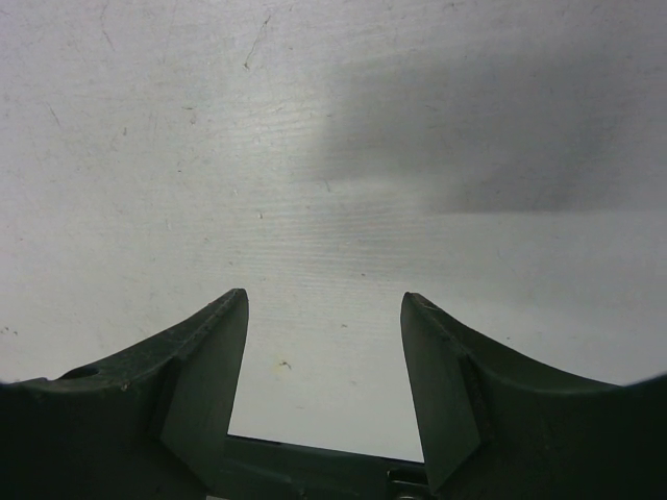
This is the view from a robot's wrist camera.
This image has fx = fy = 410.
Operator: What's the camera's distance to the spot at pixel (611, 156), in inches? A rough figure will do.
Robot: About 6 inches
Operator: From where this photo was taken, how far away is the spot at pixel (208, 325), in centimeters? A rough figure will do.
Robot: About 11 centimeters
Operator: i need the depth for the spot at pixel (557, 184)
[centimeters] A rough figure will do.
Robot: About 16 centimeters
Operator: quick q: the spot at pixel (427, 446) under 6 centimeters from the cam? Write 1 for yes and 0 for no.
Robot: 0
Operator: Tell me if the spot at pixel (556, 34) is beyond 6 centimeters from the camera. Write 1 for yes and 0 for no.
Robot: 1
